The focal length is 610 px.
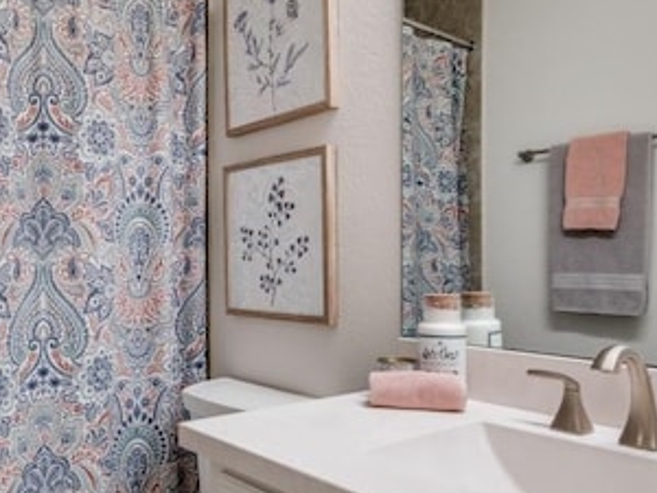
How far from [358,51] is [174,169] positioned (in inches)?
26.3

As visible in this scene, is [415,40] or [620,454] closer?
[620,454]

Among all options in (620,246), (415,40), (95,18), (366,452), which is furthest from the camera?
(95,18)

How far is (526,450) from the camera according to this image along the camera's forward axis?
96 cm

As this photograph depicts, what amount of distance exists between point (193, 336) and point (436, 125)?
947mm

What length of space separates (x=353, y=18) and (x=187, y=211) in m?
0.74

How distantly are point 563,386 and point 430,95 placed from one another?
66cm

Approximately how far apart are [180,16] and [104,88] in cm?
35

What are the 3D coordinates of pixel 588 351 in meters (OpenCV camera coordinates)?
(0.42, 0.18, 1.08)

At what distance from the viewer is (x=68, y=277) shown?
1563 millimetres

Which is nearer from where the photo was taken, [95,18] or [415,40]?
[415,40]

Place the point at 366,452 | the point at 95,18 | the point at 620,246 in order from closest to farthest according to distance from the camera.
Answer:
the point at 366,452 → the point at 620,246 → the point at 95,18

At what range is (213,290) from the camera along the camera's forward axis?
1856mm

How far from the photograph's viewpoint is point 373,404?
1.09m

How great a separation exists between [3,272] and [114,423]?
1.72 ft

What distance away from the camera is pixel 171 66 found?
5.89ft

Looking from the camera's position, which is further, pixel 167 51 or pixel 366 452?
pixel 167 51

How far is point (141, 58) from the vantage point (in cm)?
175

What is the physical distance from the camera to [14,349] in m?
1.45

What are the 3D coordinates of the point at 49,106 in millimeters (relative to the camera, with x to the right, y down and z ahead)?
(-750, -374, 1558)

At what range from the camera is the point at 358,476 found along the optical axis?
28.5 inches

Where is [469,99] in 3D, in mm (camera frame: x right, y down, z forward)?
(269, -290, 1285)

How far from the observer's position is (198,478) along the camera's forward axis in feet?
5.83
